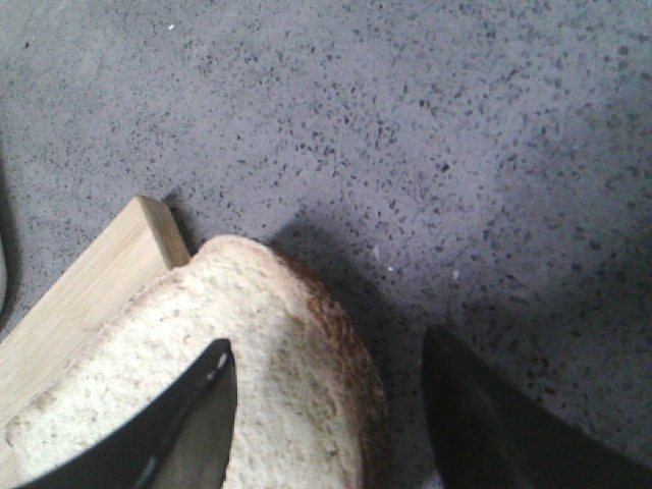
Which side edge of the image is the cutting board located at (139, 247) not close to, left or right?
Right.
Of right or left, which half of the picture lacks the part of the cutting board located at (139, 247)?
Right.
